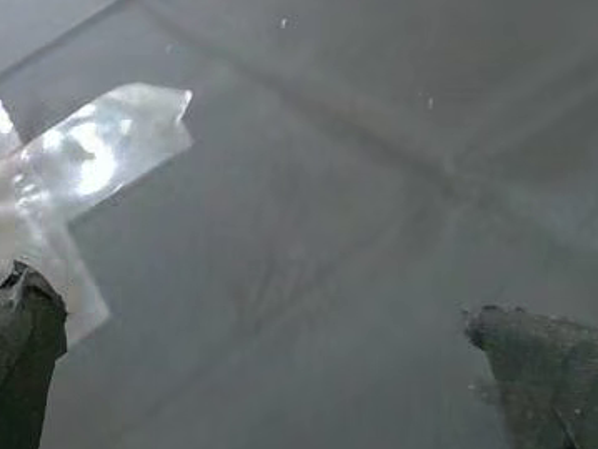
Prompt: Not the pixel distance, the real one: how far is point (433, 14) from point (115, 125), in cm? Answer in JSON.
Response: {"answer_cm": 11.9}

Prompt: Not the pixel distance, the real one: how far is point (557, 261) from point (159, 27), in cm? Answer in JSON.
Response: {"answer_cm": 20.5}

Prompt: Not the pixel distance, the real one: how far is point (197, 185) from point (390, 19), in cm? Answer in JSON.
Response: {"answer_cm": 9.2}

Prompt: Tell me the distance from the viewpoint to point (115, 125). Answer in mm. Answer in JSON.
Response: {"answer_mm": 247}

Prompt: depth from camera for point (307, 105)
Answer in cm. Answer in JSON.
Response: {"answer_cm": 22.0}

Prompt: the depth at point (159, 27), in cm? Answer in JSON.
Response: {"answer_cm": 29.2}

